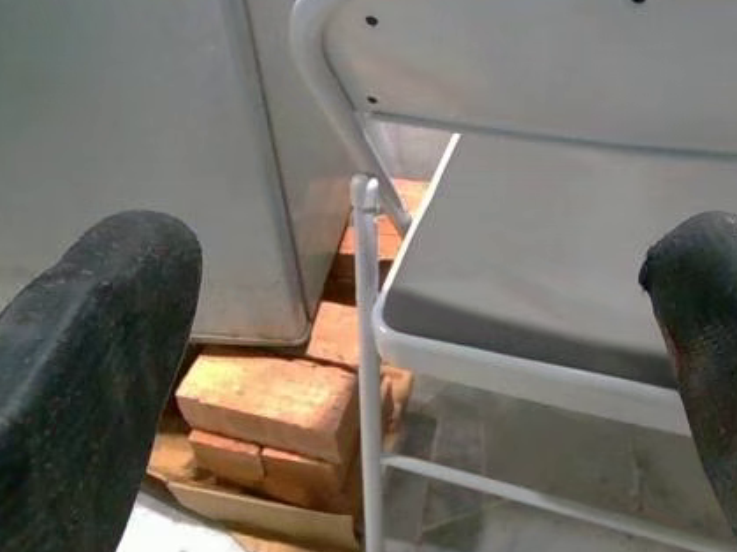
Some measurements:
point x=556, y=255 z distance from camera - 25 inches
point x=505, y=243 z distance from camera - 25 inches
point x=569, y=510 z distance from camera - 29 inches
point x=380, y=459 z distance from camera - 29 inches
point x=530, y=347 z distance from camera - 22 inches
point x=233, y=150 z distance from camera - 25 inches
point x=148, y=422 camera range - 3 inches
